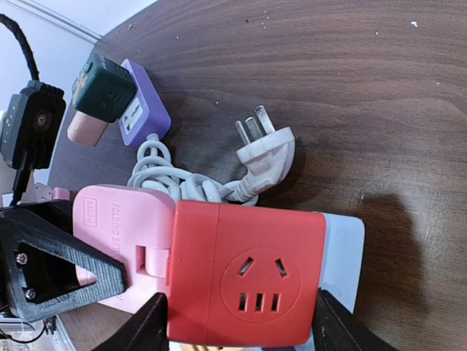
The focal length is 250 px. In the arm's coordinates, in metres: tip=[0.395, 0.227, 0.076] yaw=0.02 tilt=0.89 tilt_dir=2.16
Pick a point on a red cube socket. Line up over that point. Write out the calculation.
Red cube socket: at (245, 263)
Going straight down, the gripper lands at: (241, 306)
Gap right in the picture ≈ 0.009 m
Gap up in the picture ≈ 0.019 m
Picture right, in the arm's axes = (cos(yaw), sin(yaw)) = (cos(0.02), sin(0.02)) = (1.000, 0.020)
Picture up, in the arm's axes = (-sin(yaw), cos(yaw)) = (-0.020, 1.000)
Move = gap right · picture right + gap up · picture up = 0.009 · (1.000, 0.020) + 0.019 · (-0.020, 1.000) = (0.009, 0.019) m
Goal = tip + move = (0.395, 0.227) + (0.009, 0.019) = (0.404, 0.246) m
Length of the move = √(0.009² + 0.019²) = 0.021 m
Lined up already (within 0.02 m)? 0.021 ≥ 0.02, so no
